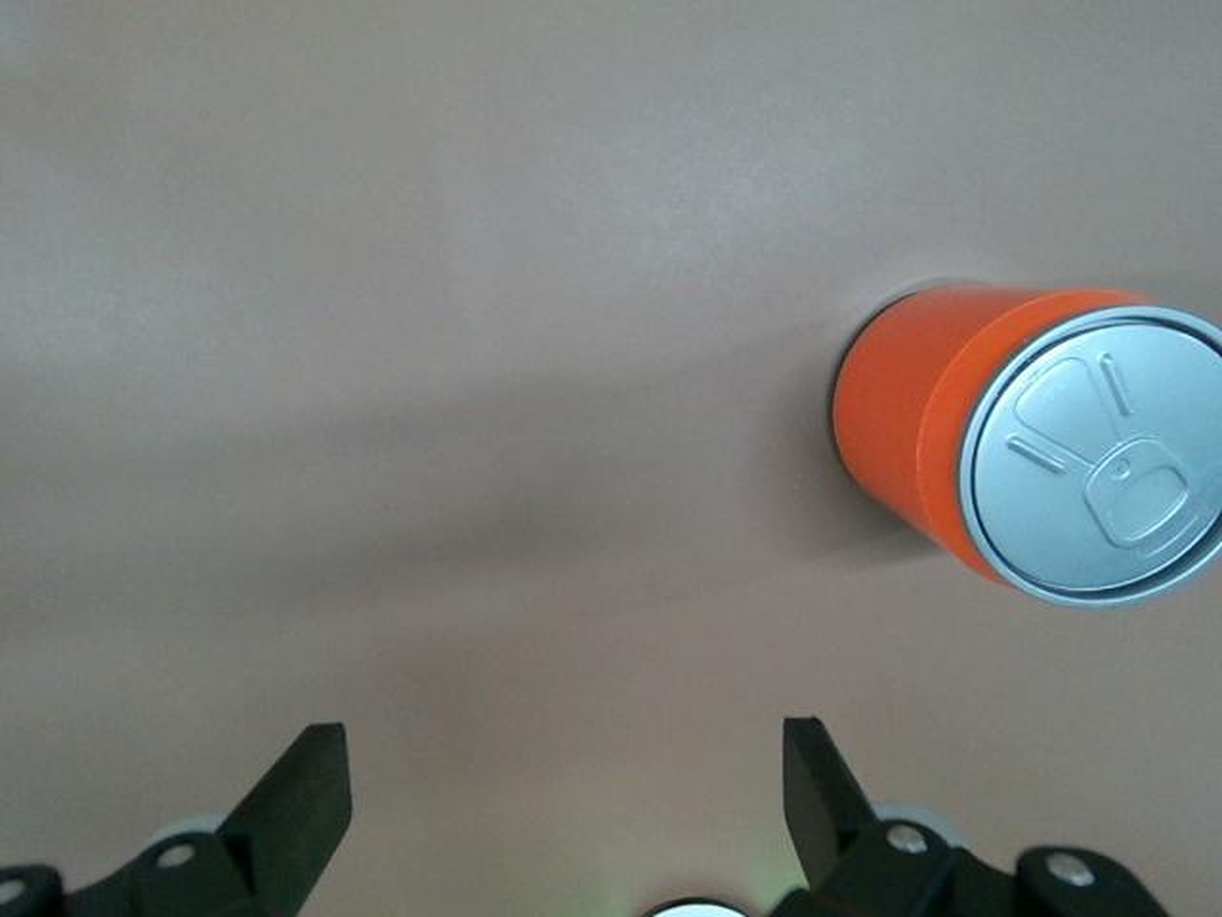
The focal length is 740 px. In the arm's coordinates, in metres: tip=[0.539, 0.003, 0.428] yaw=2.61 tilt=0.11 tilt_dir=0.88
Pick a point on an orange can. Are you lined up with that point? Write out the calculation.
Orange can: at (1037, 428)
Where the gripper would land: (606, 413)
Gap right in the picture ~ 0.232 m
Gap up in the picture ~ 0.022 m, after correcting for the viewing angle (in raw pixels, the point is below the landing spot)
Picture right, in the arm's axes = (cos(yaw), sin(yaw)) = (cos(2.61), sin(2.61)) = (-0.862, 0.507)
Picture up, in the arm's axes = (-sin(yaw), cos(yaw)) = (-0.507, -0.862)
Move = gap right * picture right + gap up * picture up = 0.232 * (-0.862, 0.507) + 0.022 * (-0.507, -0.862) = (-0.211, 0.099) m
Goal = tip + move = (0.539, 0.003) + (-0.211, 0.099) = (0.328, 0.102) m
Distance to move = sqrt((-0.211)**2 + 0.099**2) = 0.233 m
Lined up (within 0.02 m)? 0.233 >= 0.02, so no
